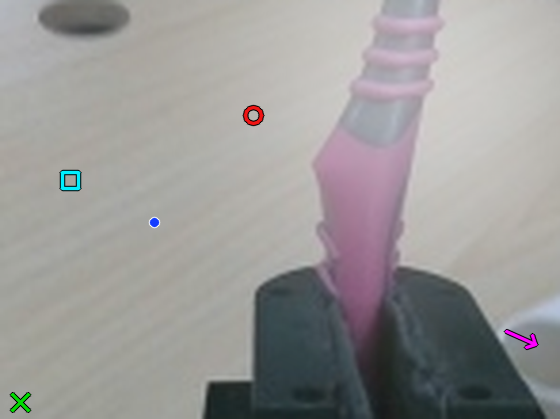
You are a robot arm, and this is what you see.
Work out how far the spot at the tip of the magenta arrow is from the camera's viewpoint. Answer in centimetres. 16.9 centimeters
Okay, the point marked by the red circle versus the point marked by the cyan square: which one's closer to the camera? The point marked by the cyan square
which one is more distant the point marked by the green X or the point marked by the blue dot The point marked by the blue dot
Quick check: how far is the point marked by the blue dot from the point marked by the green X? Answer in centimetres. 9.9 centimeters
